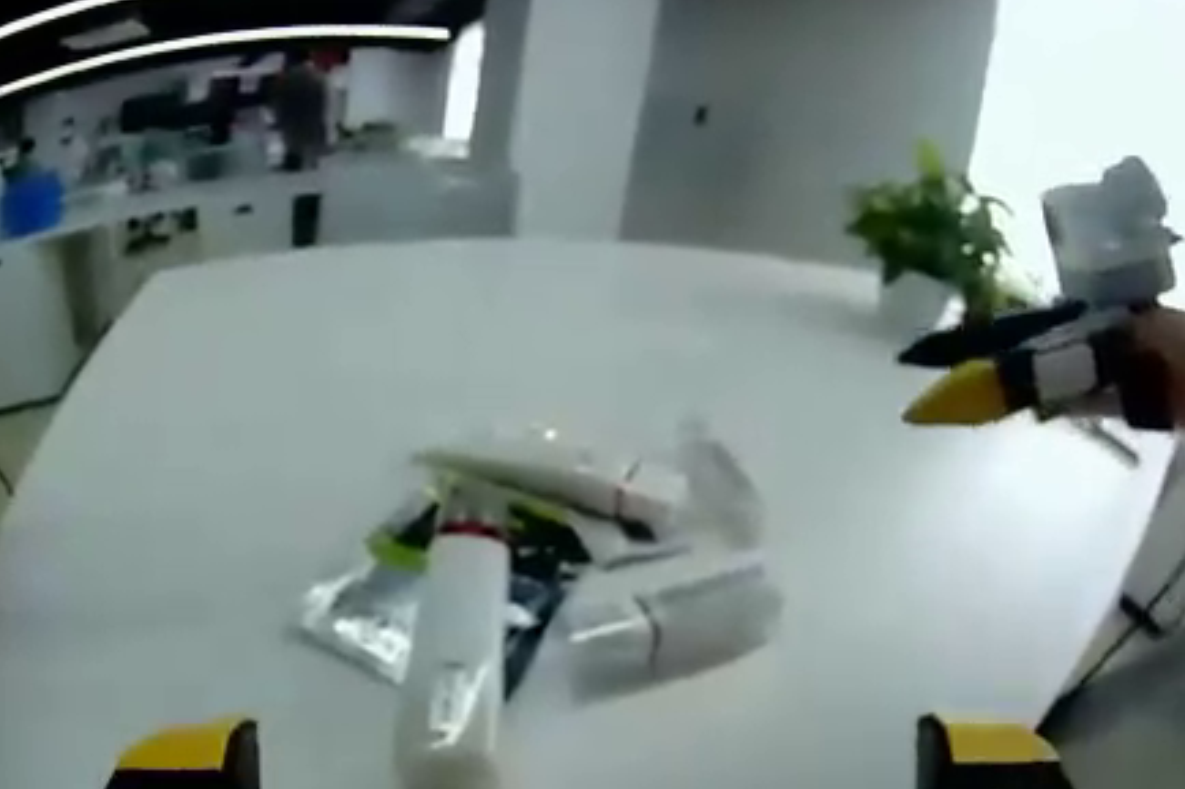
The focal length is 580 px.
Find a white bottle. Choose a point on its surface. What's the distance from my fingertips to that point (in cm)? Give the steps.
Where the fingertips would meet: at (556, 702), depth ≈ 12.4 cm
White bottle: at (454, 678), depth ≈ 20.7 cm
Ahead = object depth − fingertip depth = 20.7 − 12.4 = 8.3 cm
Right of the fingertips ≈ -4.0 cm
Down from the fingertips ≈ 2.5 cm
Straight-line distance = √(ahead² + right² + down²) = √(8.3² + (-4.0)² + 2.5²) = 9.5 cm
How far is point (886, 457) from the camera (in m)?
0.50
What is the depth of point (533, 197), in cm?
261.2
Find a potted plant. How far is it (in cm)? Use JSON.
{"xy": [935, 241], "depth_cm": 82.0}
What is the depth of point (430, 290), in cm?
75.1
